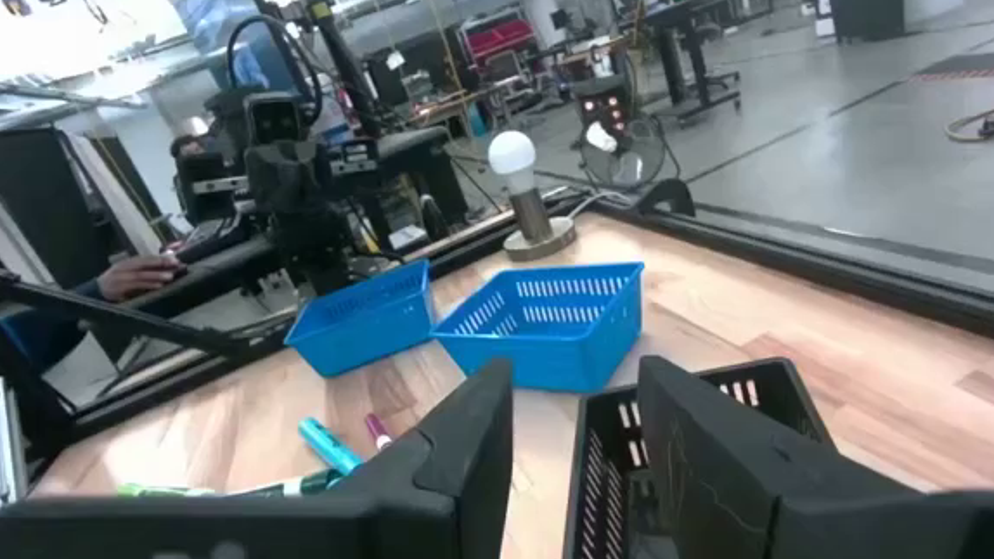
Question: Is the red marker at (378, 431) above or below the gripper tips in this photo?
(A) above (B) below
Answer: (B)

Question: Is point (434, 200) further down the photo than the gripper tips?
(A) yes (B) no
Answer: (B)

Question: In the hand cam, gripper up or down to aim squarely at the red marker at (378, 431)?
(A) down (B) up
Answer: (A)

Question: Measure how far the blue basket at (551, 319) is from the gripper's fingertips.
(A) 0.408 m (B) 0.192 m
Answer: (A)

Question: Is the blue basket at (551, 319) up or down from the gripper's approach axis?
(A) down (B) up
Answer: (A)

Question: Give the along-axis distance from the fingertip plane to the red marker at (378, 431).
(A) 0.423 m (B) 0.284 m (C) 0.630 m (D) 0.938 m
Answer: (B)

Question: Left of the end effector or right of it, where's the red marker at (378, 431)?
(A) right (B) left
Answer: (B)

